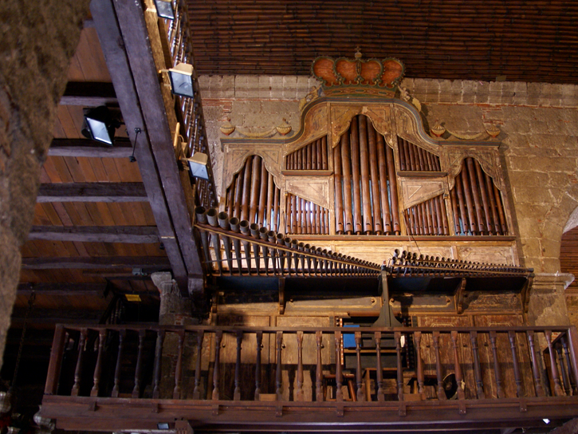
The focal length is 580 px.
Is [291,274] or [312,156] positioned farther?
[312,156]

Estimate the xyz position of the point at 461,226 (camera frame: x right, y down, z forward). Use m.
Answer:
(2.53, 0.13, 8.48)

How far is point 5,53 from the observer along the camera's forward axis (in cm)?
184

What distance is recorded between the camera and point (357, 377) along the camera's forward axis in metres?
6.23

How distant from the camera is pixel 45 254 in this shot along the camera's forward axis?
781cm

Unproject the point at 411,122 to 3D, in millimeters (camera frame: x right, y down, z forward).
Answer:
(2021, -1555, 9504)

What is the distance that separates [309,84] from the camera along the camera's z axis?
10432 millimetres

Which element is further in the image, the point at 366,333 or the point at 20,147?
the point at 366,333

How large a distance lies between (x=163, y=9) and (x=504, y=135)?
7207 mm

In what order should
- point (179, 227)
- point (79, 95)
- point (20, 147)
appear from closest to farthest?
1. point (20, 147)
2. point (79, 95)
3. point (179, 227)

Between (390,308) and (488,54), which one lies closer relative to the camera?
(390,308)

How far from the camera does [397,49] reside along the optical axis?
1025 centimetres

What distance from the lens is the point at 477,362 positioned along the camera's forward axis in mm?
6253

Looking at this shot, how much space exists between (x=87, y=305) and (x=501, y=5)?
843 centimetres

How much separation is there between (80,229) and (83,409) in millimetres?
2101

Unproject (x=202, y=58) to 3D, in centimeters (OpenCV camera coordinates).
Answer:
(-154, -283, 1040)

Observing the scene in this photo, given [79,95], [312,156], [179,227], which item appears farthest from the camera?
[312,156]

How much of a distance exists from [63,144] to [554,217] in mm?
7365

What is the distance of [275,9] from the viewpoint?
31.9ft

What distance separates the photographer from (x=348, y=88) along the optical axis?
31.9ft

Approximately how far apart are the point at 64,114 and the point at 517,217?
22.3ft

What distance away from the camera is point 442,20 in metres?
9.86

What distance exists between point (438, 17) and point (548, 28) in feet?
6.36
